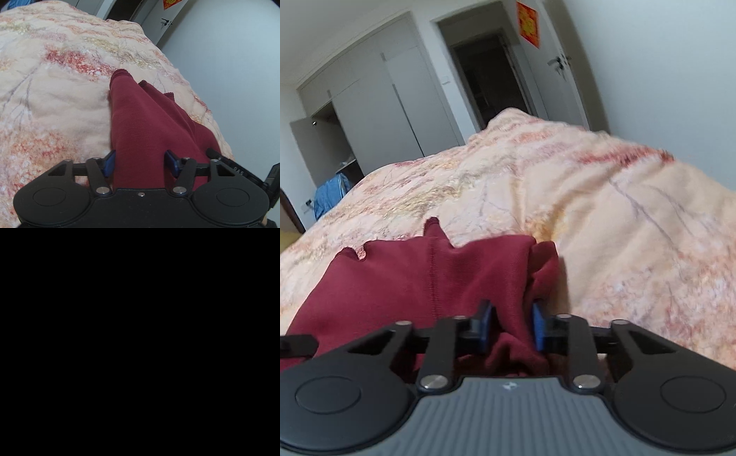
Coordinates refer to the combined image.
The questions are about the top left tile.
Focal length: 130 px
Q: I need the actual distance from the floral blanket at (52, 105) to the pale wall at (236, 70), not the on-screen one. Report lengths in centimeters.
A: 158.1 cm
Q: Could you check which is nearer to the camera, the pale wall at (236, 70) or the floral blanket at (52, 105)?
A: The floral blanket
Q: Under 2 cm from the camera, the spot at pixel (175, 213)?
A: Nope
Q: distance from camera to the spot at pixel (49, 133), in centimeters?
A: 13.5 cm
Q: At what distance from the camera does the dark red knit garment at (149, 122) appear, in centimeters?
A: 15.2 cm
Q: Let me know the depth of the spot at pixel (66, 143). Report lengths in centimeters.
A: 14.1 cm
